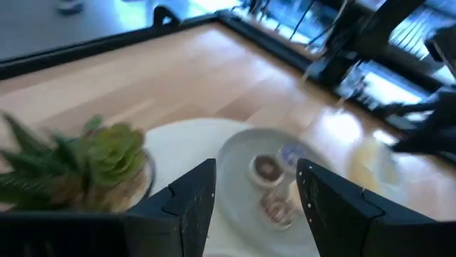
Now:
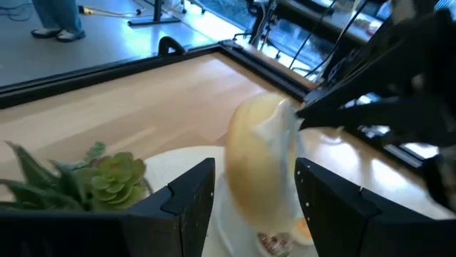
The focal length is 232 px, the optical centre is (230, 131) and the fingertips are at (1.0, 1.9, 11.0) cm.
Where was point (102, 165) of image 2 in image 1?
[99, 136]
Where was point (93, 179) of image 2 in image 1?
[91, 150]
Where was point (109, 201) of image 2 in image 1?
[108, 171]
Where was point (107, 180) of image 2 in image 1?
[106, 150]
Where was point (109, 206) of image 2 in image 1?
[109, 176]
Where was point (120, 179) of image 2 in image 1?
[119, 150]
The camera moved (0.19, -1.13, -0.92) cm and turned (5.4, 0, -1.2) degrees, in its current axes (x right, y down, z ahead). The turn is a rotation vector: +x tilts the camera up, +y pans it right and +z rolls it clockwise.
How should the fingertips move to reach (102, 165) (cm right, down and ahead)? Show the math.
In image 1: (99, 136)
Lens distortion: small
With the camera's turn undone = (99, 136) rotated by (-5.4, 0, 1.2) degrees = (98, 155)
Shift in y = 155 − 165 = -10 px
Pixels from centre = 155 − 131 = 24 px
Depth = (focal length × move down − pixels from centre × move ahead) ÷ shift = (232 × (-1.13) − 24 × (-0.92)) ÷ (-10) = (-262.16 − (-22.08)) ÷ (-10) = -240.08 ÷ (-10) = 24.0 cm
Right of the camera ≈ -13.4 cm
Down from the camera ≈ 3.6 cm
Offset = (right, down, depth) − fingertips = (-13.4, 3.6, 24.0) − (1.0, 1.9, 11.0) = (-14.4, 1.7, 13.0) cm
Between the fingers? no
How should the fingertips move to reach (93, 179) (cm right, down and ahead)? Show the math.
In image 1: (91, 150)
Lens distortion: small
With the camera's turn undone = (91, 150) rotated by (-5.4, 0, 1.2) degrees = (89, 169)
Shift in y = 169 − 179 = -10 px
Pixels from centre = 169 − 131 = 38 px
Depth = (focal length × move down − pixels from centre × move ahead) ÷ shift = (232 × (-1.13) − 38 × (-0.92)) ÷ (-10) = (-262.16 − (-34.96)) ÷ (-10) = -227.2 ÷ (-10) = 22.7 cm
Right of the camera = (x − centre x) × depth ÷ focal length = (93 − 230) × 22.7 ÷ 232 = -13.4 cm
Down from the camera = (y − centre y) × depth ÷ focal length = (179 − 131) × 22.7 ÷ 232 = 4.7 cm
Offset = (right, down, depth) − fingertips = (-13.4, 4.7, 22.7) − (1.0, 1.9, 11.0) = (-14.4, 2.8, 11.7) cm
Between the fingers? no
